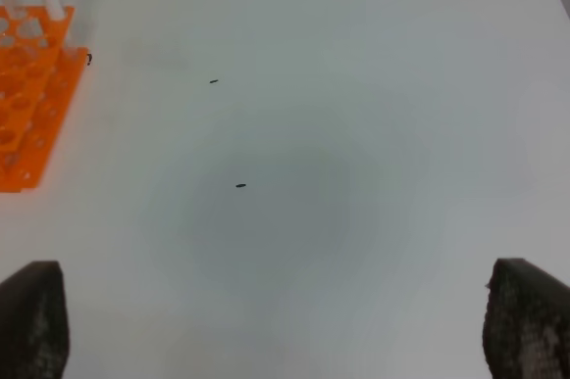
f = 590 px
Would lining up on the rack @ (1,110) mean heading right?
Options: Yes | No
No
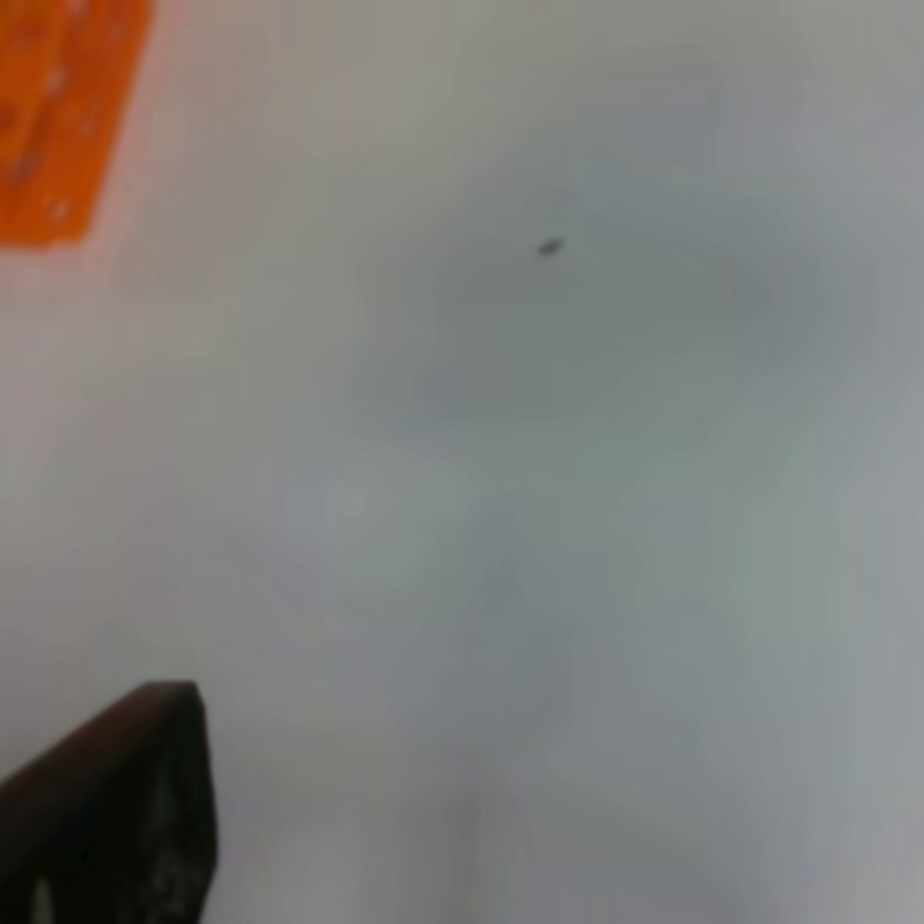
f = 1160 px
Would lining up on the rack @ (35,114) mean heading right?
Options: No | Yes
No
